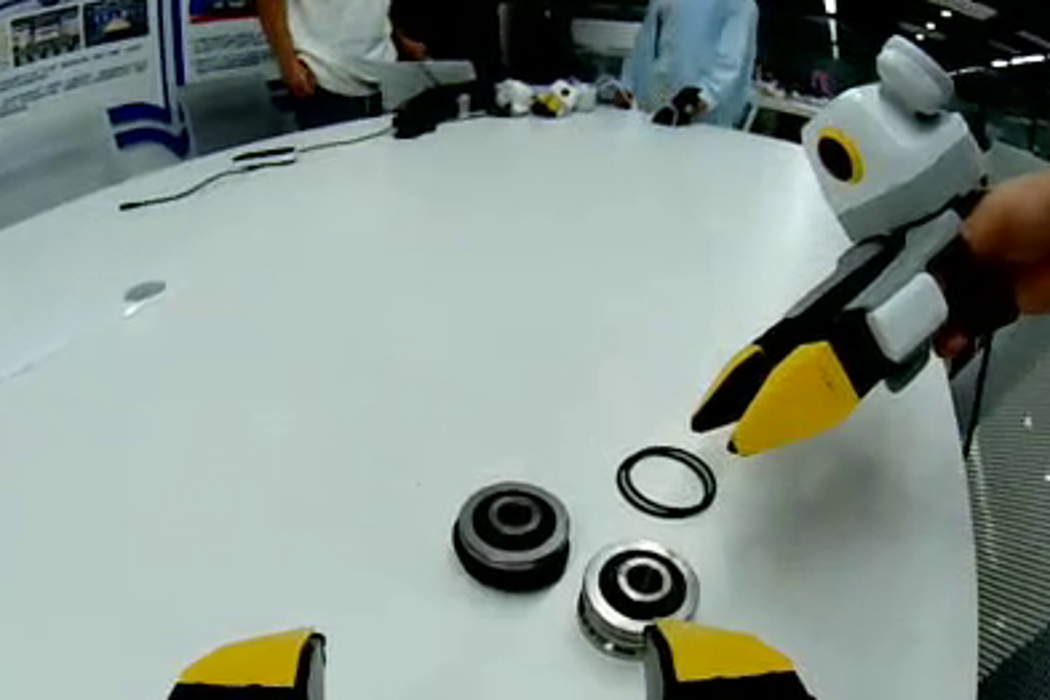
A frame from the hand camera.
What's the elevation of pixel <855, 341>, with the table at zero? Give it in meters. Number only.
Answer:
0.096
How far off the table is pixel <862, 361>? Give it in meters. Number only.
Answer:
0.091
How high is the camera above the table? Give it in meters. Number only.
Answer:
0.179
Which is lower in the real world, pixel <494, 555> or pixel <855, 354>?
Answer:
pixel <494, 555>
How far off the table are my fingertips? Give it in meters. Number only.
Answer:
0.067
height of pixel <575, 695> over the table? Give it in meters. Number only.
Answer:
0.000
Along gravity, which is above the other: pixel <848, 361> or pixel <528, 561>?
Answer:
pixel <848, 361>
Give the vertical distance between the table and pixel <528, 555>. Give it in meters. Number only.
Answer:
0.018
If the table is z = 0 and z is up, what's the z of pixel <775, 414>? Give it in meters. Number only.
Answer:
0.069
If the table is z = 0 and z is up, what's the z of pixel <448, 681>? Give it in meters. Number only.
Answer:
0.000
